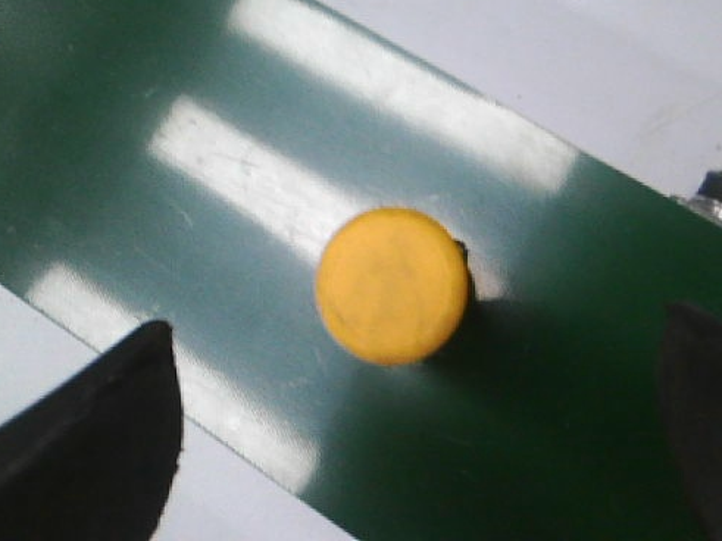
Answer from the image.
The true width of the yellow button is thirty-four millimetres.
